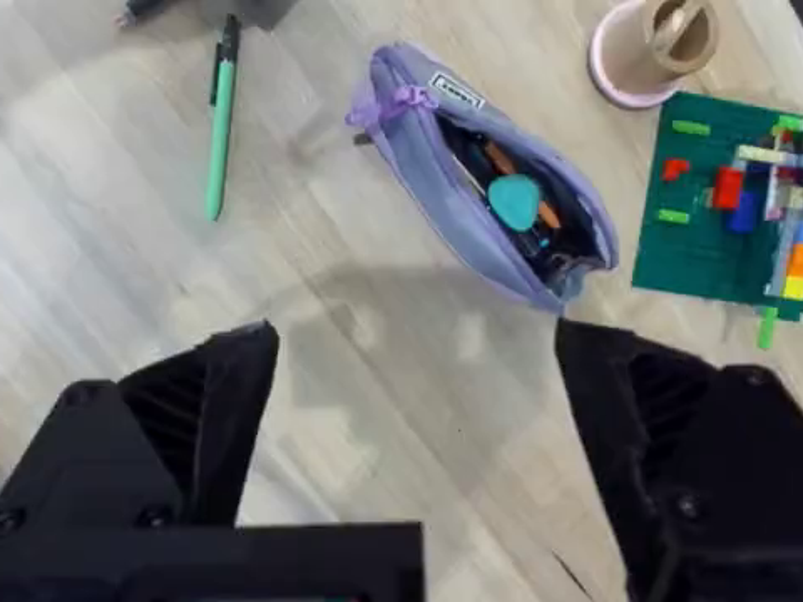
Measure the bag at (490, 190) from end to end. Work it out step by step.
Physical size: about 21.5 cm
Endpoints: (363, 85), (587, 271)
Size in the image = sqrt((587 - 363)^2 + (271 - 85)^2) = 291 px
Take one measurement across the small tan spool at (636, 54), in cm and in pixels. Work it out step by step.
Physical size: about 8.5 cm
Endpoints: (591, 54), (713, 54)
Size in the image = 713 - 591 = 122 px
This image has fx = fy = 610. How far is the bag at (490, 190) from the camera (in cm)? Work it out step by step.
Depth = focal length * physical size / size in the image = 610 * 21.5 / 291 = 45.1 cm
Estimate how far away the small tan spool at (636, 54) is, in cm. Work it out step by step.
Depth = focal length * physical size / size in the image = 610 * 8.5 / 122 = 42.5 cm
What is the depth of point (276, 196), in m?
0.458
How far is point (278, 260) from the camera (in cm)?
46.2
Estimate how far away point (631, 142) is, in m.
0.490
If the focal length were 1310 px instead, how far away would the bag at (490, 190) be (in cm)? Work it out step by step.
Depth = focal length * physical size / size in the image = 1310 * 21.5 / 291 = 96.8 cm
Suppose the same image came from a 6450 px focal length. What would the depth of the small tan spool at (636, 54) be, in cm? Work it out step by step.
Depth = focal length * physical size / size in the image = 6450 * 8.5 / 122 = 449.4 cm
